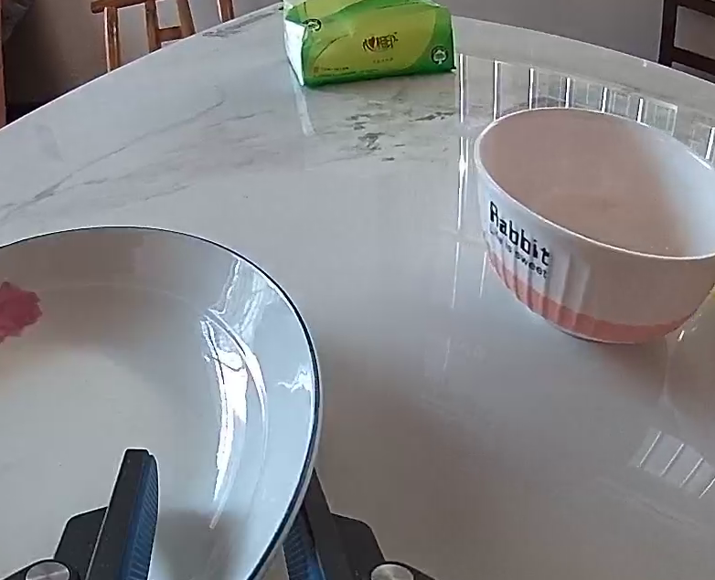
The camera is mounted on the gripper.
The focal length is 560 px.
Taking depth into account, what's the distance between pixel [347, 529] and pixel [360, 253], in metres? No need to be exact.
0.19 metres

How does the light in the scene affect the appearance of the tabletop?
The light produces bright reflections on the glossy tabletop.

Which has the larger distance to the camera, pixel [360, 253] or the green tissue pack at [368, 36]?
The green tissue pack at [368, 36]

Which of pixel [634, 500] and pixel [347, 529] is at the greater distance from the camera?
Pixel [634, 500]

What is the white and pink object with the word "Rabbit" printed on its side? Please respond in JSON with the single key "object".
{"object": "bowl"}

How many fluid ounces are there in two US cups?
There are 16 US fluid ounces in two US cups.

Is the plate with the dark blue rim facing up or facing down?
Facing up

Looking at this photo, what's the depth of the Rabbit bowl at [610, 227], in metres? No need to be exact.
0.25 metres

